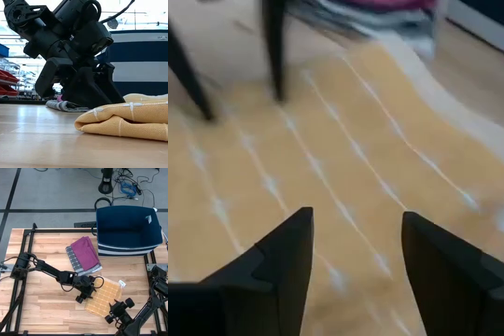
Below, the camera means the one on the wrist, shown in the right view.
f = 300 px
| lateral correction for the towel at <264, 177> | left |
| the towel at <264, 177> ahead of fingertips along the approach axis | 64 mm |
